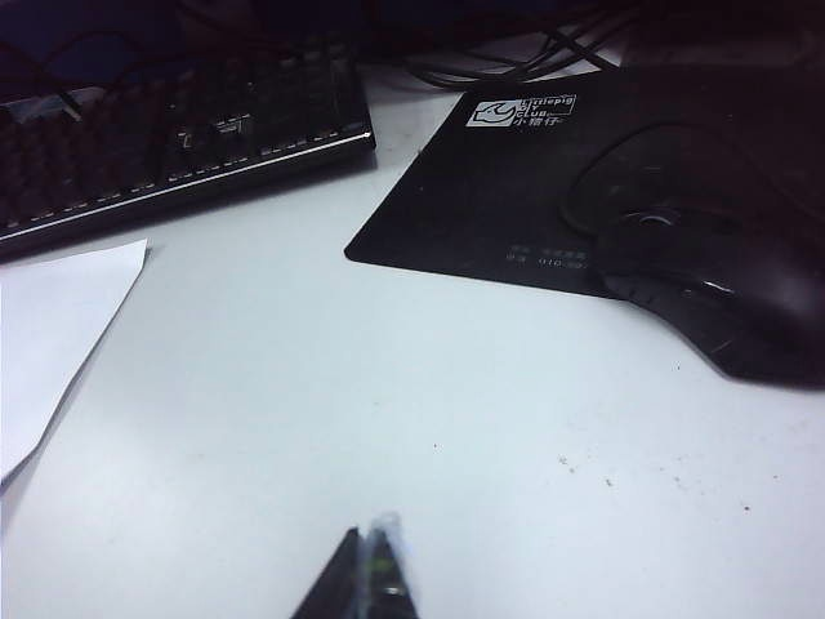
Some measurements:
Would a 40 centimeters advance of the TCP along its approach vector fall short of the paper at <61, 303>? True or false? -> False.
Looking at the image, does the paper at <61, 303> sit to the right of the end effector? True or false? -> False.
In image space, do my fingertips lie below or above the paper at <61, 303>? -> Below.
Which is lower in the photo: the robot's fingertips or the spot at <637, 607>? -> The spot at <637, 607>.
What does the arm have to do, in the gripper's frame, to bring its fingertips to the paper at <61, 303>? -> Left: 20.9 centimeters; down: 9.9 centimeters; forward: 23.4 centimeters.
